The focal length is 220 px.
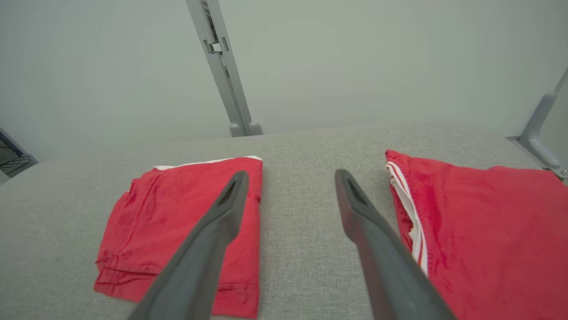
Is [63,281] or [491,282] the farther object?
[63,281]

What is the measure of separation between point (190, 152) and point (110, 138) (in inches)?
25.53

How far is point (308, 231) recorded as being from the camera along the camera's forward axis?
24.6cm

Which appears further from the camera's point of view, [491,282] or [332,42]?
[332,42]

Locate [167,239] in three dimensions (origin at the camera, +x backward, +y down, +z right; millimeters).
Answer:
(-219, 81, -115)

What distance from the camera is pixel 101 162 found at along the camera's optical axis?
0.454m

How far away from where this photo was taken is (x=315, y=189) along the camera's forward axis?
292 mm

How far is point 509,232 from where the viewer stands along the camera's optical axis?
189 millimetres

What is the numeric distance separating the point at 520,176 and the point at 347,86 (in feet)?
1.575

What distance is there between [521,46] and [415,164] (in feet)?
2.069

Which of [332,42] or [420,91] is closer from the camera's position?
[332,42]

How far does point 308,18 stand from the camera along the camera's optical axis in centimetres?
54.5

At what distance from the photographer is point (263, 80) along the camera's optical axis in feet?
2.148

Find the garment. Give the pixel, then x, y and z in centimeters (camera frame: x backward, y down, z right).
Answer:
(146, 231), at (-22.8, 7.6, -14.2)

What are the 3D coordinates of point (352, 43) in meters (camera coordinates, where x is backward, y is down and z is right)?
(-0.574, -0.301, 0.182)

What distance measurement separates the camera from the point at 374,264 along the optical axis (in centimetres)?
6.6

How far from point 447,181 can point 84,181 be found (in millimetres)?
573

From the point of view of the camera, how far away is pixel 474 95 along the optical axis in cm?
63.2
